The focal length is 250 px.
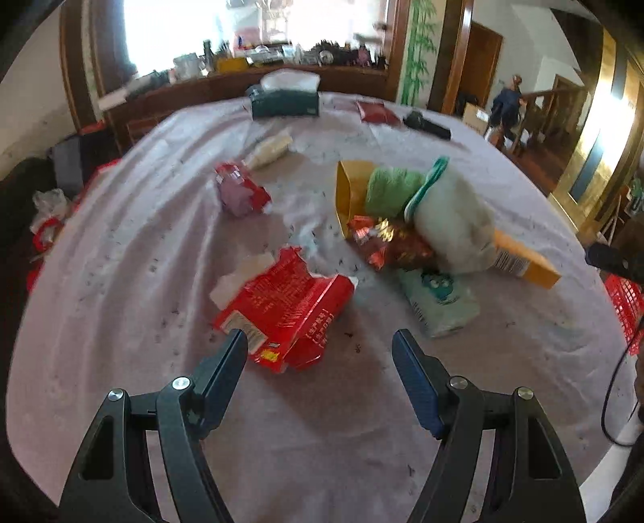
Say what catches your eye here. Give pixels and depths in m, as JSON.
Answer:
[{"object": "torn red packet", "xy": [285, 302], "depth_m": 0.178}, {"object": "pale tissue pack", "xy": [438, 297], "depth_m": 0.174}, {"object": "bench", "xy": [120, 250], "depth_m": 0.209}, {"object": "small pink packet", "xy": [241, 193], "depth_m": 0.221}, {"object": "crumpled foil wrapper", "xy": [386, 241], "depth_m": 0.168}]

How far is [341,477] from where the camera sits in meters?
0.11

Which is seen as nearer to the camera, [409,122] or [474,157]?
[474,157]

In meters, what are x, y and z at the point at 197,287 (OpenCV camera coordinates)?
(-0.099, 0.016, 0.181)

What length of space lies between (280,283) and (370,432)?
0.403ft

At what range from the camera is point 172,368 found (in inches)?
5.70

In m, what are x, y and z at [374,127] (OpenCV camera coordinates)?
(0.109, -0.284, 0.437)

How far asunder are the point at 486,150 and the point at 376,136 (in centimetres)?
30.1

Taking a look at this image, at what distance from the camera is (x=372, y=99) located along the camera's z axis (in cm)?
56.3

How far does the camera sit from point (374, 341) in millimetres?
170

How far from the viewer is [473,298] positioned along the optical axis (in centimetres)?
17.6

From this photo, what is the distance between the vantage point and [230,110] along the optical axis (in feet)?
1.61

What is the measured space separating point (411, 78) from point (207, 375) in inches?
45.90

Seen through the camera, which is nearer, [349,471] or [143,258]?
[349,471]

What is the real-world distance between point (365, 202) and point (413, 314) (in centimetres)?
9.6

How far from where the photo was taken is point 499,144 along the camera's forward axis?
86.20 inches

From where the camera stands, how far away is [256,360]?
152mm

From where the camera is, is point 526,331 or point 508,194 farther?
point 508,194
